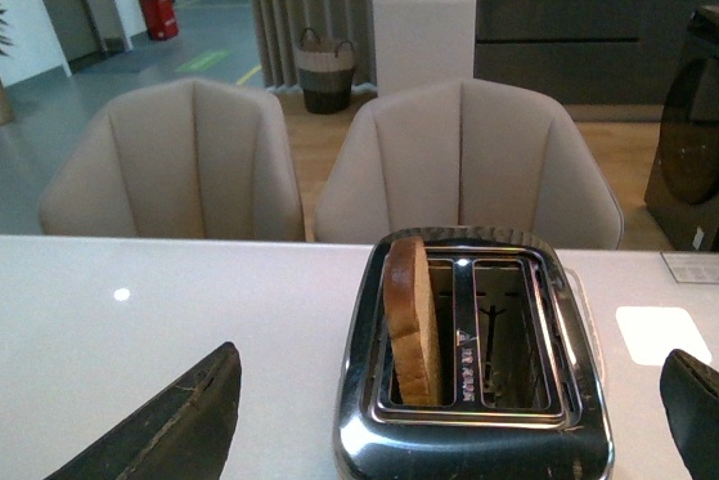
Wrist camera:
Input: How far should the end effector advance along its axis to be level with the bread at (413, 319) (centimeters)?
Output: 16 centimeters
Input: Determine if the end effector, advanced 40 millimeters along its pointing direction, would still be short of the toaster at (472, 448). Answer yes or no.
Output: Yes
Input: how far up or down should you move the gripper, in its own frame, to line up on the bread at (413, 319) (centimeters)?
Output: Down: 11 centimeters
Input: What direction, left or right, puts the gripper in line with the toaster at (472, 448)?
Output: Right
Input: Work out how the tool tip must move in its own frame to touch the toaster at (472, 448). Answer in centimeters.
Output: Right: 2 centimeters, down: 15 centimeters, forward: 10 centimeters
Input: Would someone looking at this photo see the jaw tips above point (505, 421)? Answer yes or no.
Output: Yes
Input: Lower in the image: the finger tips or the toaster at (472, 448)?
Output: The toaster at (472, 448)
